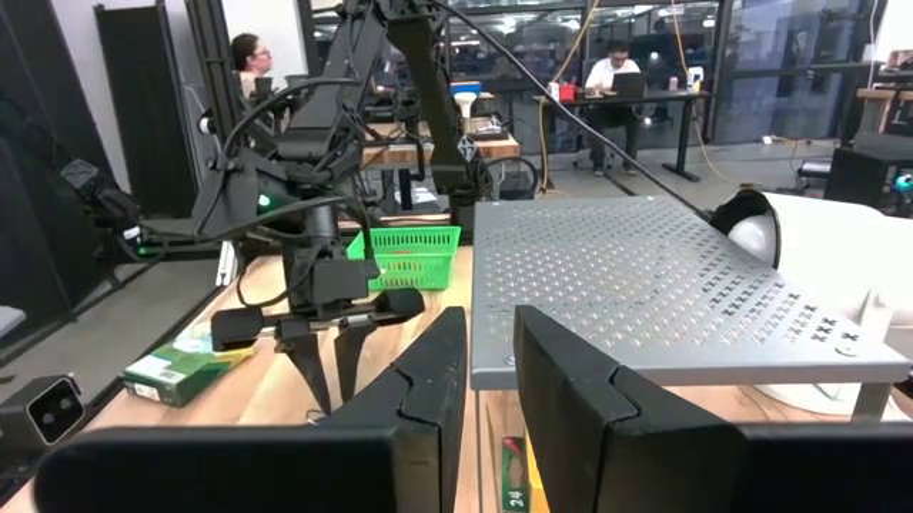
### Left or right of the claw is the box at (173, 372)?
Left.

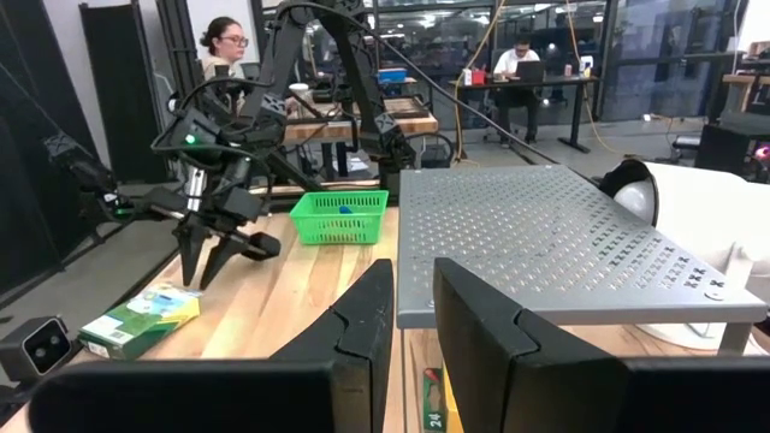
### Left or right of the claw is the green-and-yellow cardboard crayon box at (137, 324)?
Left.

